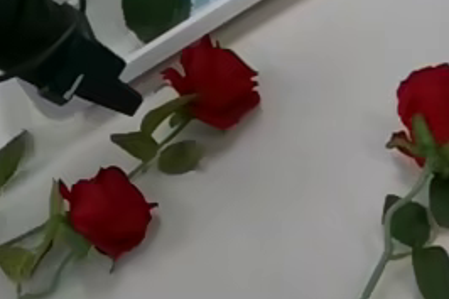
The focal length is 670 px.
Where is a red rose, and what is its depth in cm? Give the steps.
Pixel: (221, 88)
Endpoints: (183, 53), (246, 116)
Size in the image = √((246 - 183)² + (116 - 53)²) = 89 px
Real size ≈ 8.4 cm
Depth = focal length · real size / size in the image = 670 · 8.4 / 89 = 63.2 cm
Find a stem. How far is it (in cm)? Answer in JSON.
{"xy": [424, 178], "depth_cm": 47.5}
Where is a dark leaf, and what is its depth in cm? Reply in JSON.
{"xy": [434, 276], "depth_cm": 44.0}
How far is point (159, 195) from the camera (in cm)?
62.2
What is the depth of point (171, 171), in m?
0.636
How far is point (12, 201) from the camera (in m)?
0.715
